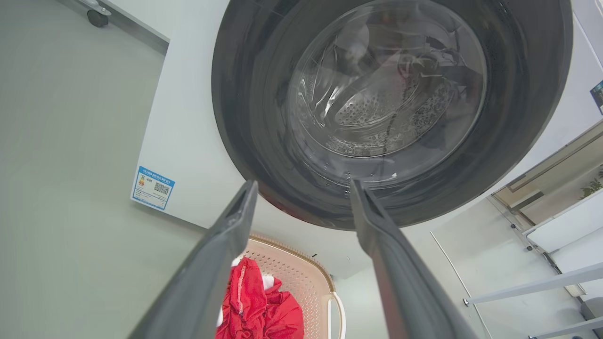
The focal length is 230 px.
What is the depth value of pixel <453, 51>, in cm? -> 29.6 cm.
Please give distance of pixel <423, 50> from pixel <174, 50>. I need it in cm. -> 33.8 cm.
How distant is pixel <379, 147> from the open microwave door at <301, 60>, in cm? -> Can't see any open microwave door.
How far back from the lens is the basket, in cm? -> 52.8 cm.
